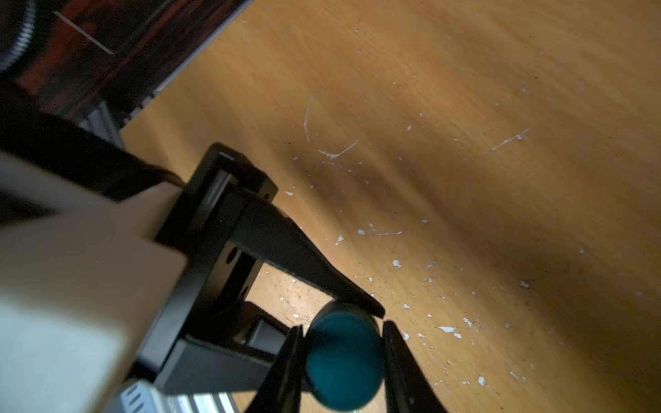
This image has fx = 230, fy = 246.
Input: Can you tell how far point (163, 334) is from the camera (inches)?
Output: 3.4 inches.
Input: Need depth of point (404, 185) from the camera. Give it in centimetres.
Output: 26.6 centimetres.
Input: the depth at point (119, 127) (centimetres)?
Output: 42.7 centimetres.
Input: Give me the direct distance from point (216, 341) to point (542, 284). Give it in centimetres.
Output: 26.9 centimetres.
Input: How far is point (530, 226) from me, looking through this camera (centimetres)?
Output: 22.6 centimetres.
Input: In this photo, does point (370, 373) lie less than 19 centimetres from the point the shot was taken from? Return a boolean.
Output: True
